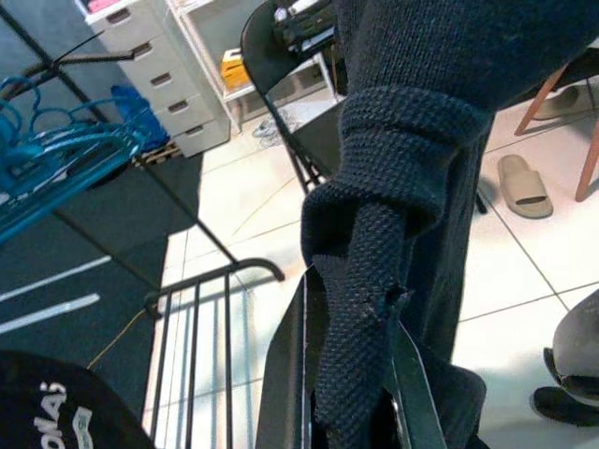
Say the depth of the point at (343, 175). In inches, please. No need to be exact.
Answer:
Close to 3 inches.
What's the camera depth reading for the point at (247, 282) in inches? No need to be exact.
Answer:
About 52 inches.
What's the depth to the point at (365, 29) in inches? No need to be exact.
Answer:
3 inches or so.
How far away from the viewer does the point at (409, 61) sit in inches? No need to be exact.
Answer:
That's 3 inches.
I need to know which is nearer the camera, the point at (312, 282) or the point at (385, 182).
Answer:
The point at (385, 182) is closer.
